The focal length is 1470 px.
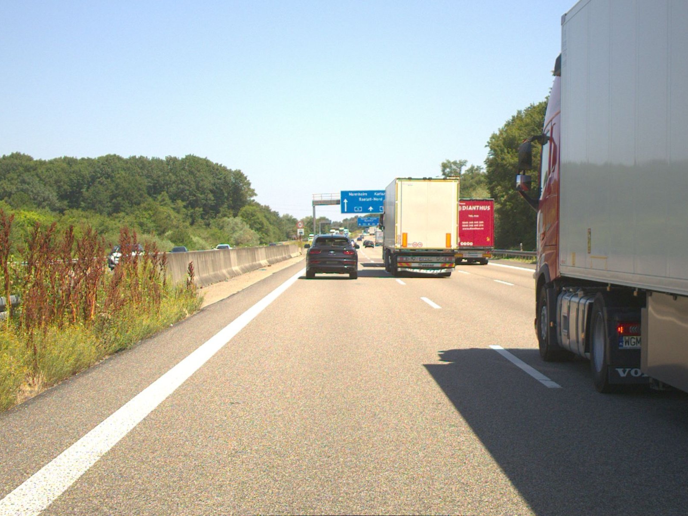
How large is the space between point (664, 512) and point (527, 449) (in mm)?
2421

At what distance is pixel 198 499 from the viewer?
8465 mm

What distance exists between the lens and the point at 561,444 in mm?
10811

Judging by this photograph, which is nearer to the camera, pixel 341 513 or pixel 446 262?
pixel 341 513

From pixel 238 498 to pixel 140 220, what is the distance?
69.1 ft

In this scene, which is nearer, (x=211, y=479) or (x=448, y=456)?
(x=211, y=479)

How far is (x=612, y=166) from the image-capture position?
14.1 meters

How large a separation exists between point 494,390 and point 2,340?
5.01m

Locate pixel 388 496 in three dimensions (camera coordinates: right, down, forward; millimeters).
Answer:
(258, 1375, 8563)

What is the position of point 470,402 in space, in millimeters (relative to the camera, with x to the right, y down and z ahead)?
(1163, 1321, 13535)

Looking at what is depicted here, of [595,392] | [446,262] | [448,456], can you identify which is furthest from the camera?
[446,262]

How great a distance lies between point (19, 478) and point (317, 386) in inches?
239

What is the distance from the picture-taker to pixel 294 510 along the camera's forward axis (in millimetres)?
8210

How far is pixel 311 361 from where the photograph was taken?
1780cm

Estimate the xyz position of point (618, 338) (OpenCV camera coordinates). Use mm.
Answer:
(2626, 766, 14057)

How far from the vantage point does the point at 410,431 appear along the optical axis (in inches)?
453

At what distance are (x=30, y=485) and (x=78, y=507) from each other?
2.43 ft

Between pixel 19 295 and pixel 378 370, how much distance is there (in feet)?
15.5

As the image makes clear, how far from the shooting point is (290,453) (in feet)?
33.9

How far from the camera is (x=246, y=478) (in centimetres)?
924

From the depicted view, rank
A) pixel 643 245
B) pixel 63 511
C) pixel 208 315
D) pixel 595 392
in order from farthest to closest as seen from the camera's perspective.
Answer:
pixel 208 315 > pixel 595 392 > pixel 643 245 > pixel 63 511

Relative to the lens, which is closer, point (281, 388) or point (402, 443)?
point (402, 443)

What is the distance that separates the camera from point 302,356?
18.6m
